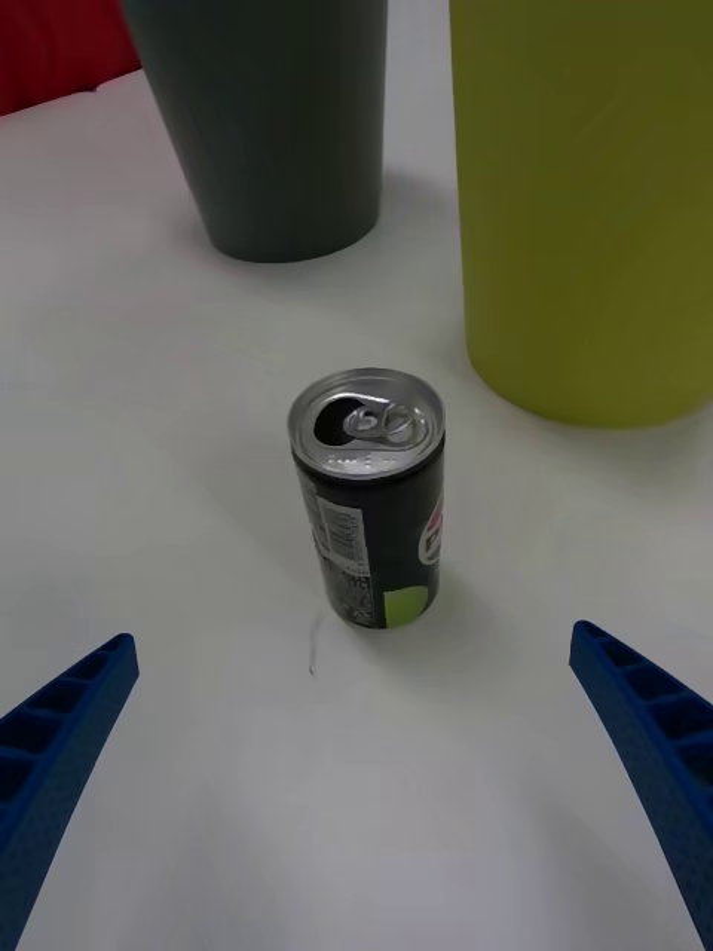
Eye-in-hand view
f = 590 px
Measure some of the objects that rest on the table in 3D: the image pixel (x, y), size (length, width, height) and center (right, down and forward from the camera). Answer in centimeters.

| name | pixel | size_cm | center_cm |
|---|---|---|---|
| black beverage can | [367, 445] | [4.8, 4.8, 9.7] | [0.5, 1.5, 22.5] |

